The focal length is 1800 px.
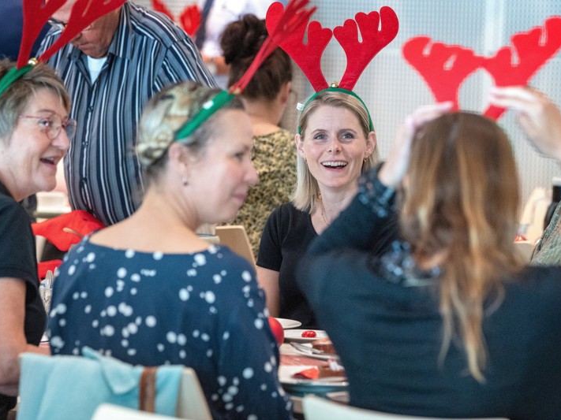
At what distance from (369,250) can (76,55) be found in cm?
179

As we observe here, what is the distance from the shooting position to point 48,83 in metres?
4.62

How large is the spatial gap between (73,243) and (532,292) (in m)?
3.36

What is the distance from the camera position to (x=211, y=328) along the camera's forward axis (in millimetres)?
3432

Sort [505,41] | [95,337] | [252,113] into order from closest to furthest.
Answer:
[95,337] < [252,113] < [505,41]

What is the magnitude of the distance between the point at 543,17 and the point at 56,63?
5.92 meters

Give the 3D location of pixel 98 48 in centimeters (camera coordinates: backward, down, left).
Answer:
(-637, -57, 65)

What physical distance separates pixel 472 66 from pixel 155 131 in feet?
2.16

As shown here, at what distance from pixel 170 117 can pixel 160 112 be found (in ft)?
0.11

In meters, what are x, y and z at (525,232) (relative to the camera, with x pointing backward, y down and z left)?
(-10.54, 0.13, -1.44)

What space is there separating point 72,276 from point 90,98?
2931 mm

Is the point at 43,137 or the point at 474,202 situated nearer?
the point at 474,202

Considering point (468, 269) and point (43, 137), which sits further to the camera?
point (43, 137)

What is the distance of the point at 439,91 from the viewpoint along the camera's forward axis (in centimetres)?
362

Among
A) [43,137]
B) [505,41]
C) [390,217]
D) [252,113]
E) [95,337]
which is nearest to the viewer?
[95,337]

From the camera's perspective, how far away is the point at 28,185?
4.60 meters

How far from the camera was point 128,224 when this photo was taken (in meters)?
3.64

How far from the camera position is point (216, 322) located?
342 cm

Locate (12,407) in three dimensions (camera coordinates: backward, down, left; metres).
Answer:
(-4.59, 0.51, 0.69)

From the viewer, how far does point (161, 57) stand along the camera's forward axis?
20.8ft

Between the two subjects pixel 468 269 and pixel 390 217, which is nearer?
pixel 468 269

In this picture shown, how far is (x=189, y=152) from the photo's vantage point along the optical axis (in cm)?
365

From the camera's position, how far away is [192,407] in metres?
3.16
